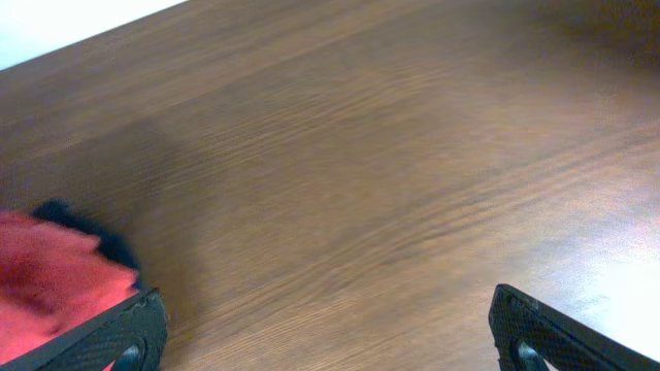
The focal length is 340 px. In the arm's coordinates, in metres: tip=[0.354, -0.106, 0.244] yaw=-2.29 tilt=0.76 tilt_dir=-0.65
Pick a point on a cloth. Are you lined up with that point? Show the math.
Cloth: at (63, 283)
Spot straight below the gripper: (345, 294)
Gap right in the image ~ -0.211 m
Gap up in the image ~ 0.005 m
Image right, in the arm's axes = (cos(yaw), sin(yaw)) = (cos(-2.29), sin(-2.29)) = (-0.659, -0.752)
Image up, in the arm's axes = (-sin(yaw), cos(yaw)) = (0.752, -0.659)
Move = gap right * image right + gap up * image up = -0.211 * (-0.659, -0.752) + 0.005 * (0.752, -0.659) = (0.143, 0.155) m
New position = tip + move = (0.354, -0.106) + (0.143, 0.155) = (0.497, 0.049) m
Distance to move = sqrt(0.143**2 + 0.155**2) = 0.211 m
Lined up (within 0.02 m)? 0.211 >= 0.02, so no
